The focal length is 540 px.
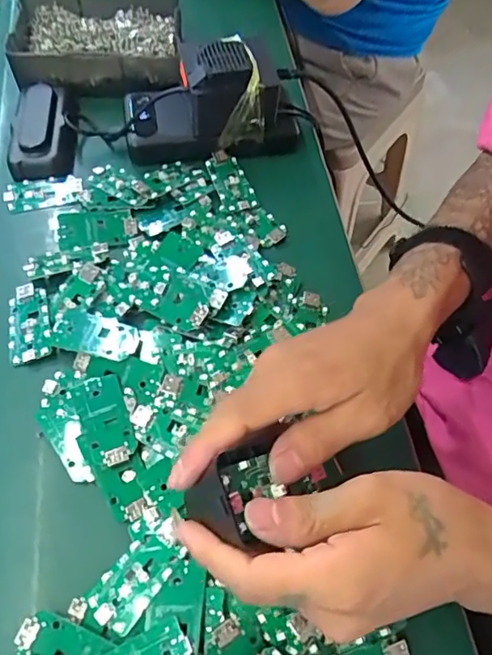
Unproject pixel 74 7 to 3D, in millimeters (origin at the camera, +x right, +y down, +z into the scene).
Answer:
(-178, -332, 560)

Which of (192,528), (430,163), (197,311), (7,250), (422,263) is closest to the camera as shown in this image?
(192,528)

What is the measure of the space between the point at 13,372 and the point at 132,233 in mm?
143

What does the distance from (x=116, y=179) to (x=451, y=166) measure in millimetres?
1358

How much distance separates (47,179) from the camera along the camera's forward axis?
467mm

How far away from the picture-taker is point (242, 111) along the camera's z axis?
458 millimetres

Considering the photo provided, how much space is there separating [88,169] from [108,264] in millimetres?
140

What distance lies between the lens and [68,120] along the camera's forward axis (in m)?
0.484

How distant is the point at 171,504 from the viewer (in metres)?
0.328

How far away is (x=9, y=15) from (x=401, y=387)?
60.8 cm

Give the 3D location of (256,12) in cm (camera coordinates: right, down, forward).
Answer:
(1.3, -41.6, 70.9)

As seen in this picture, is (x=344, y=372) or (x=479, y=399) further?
(x=479, y=399)

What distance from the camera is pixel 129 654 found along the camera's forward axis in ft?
0.920

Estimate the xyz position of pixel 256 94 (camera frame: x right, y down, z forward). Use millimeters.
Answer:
(9, -194, 448)

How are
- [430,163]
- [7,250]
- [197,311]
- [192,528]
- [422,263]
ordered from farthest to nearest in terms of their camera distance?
1. [430,163]
2. [7,250]
3. [197,311]
4. [422,263]
5. [192,528]

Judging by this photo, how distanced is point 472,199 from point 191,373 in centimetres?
23.6

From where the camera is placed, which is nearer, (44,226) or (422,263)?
(422,263)

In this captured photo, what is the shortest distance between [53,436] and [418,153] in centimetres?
145.2

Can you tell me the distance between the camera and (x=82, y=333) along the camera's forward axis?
0.385 m

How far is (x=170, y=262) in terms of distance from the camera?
0.413 m

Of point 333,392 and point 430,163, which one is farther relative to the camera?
point 430,163

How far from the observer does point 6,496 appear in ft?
1.147

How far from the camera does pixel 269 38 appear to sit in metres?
0.729
